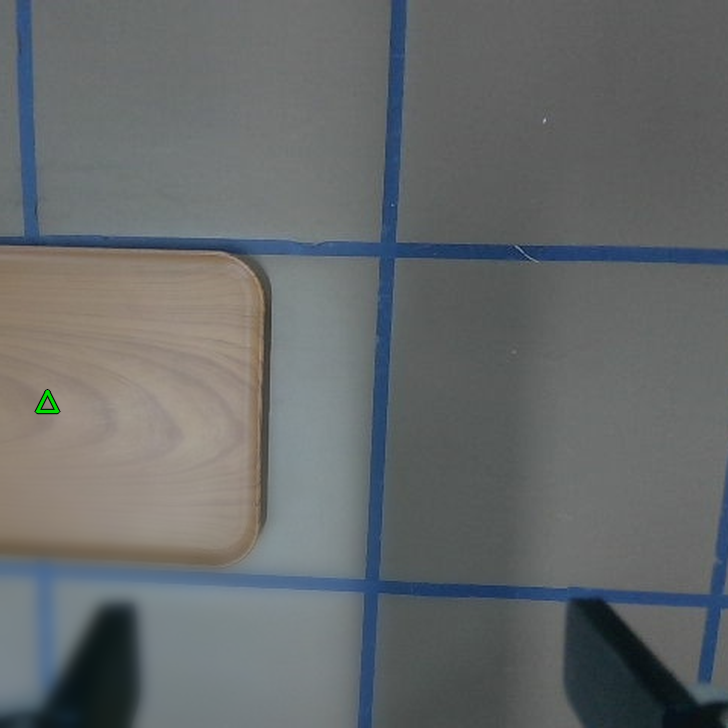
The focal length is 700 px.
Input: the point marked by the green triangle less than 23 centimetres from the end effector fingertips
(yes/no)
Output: No
